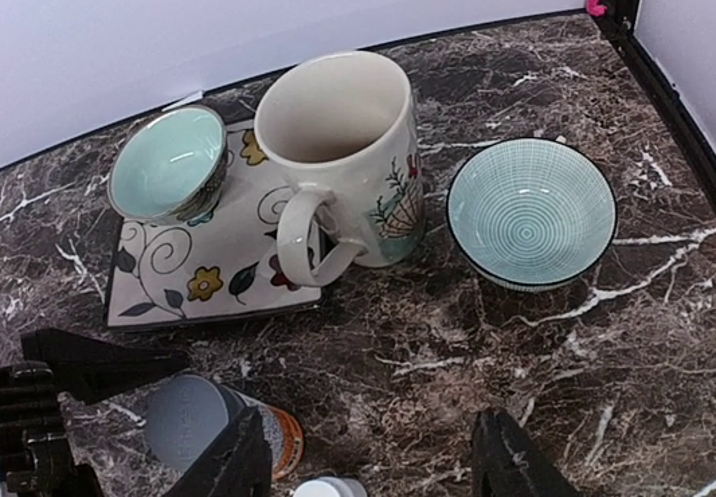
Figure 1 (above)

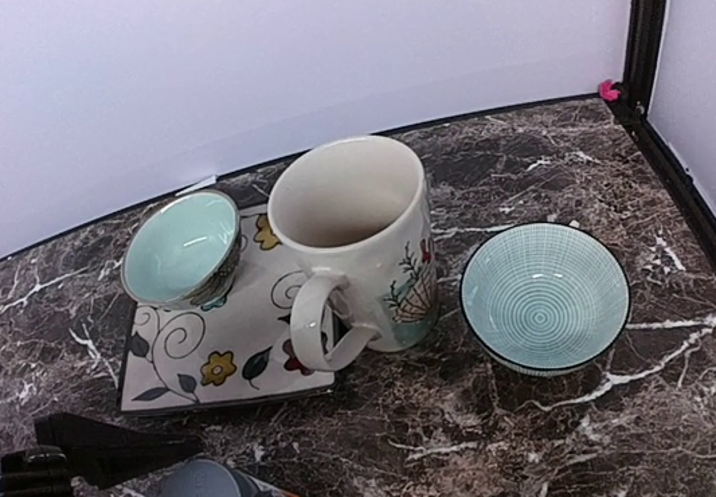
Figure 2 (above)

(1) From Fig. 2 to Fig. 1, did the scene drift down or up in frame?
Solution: Up
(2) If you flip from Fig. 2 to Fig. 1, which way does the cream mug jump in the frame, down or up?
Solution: Up
